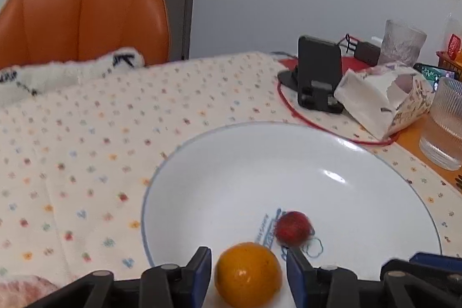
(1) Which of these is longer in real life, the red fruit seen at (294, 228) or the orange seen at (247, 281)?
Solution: orange
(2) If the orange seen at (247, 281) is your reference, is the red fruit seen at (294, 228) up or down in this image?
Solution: up
